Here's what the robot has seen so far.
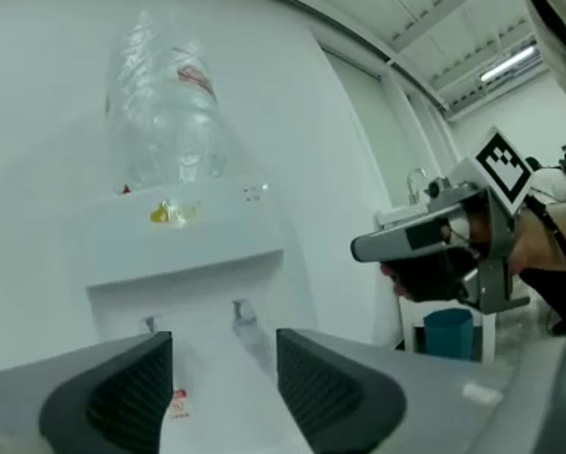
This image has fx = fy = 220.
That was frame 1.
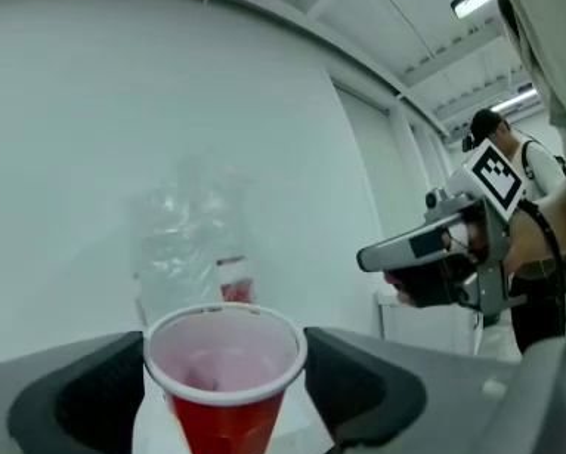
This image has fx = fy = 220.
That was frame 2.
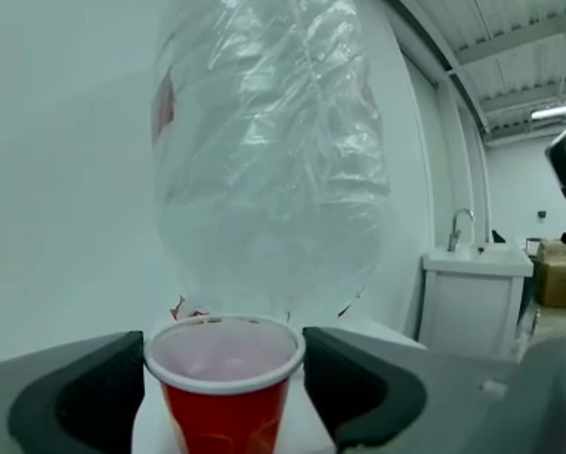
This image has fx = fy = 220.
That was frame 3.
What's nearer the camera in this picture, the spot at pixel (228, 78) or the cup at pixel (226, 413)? The cup at pixel (226, 413).
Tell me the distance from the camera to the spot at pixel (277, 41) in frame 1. 113.7 centimeters.
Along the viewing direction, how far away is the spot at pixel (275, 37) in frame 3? 13.2 centimeters.
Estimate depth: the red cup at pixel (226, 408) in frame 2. 7.8 centimeters.
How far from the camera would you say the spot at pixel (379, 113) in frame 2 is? 223.9 centimeters.
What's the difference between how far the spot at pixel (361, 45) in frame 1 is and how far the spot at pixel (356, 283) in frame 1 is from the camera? 105.6 centimeters.
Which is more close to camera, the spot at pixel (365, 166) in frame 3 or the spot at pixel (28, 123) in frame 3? The spot at pixel (365, 166) in frame 3.
